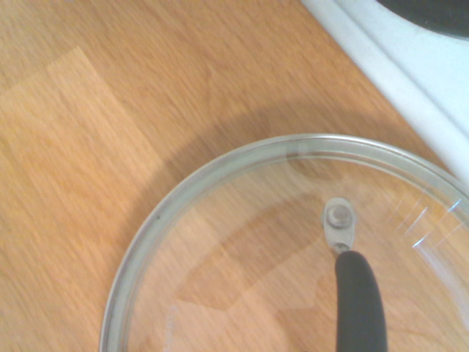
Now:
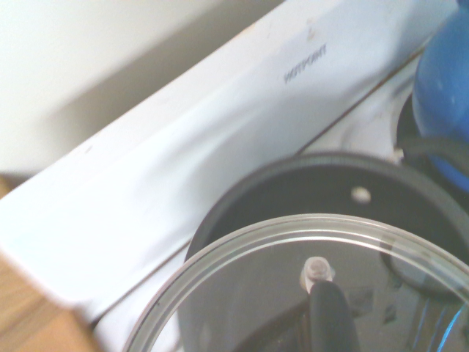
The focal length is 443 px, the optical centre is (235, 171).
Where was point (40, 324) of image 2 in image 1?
out of view
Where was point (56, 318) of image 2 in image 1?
out of view
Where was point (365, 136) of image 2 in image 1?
out of view
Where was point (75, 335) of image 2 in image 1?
out of view
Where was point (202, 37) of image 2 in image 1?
out of view
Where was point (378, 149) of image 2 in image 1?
out of view
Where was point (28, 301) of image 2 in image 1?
out of view
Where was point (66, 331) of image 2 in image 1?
out of view
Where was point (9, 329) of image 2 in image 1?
out of view
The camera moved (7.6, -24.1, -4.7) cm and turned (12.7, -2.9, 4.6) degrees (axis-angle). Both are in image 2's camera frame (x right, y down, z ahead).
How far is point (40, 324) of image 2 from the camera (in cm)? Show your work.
Match in image 1: out of view, so can't triangulate
Depth: about 33.4 cm
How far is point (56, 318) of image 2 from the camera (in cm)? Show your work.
Match in image 1: out of view, so can't triangulate
Depth: about 33.5 cm
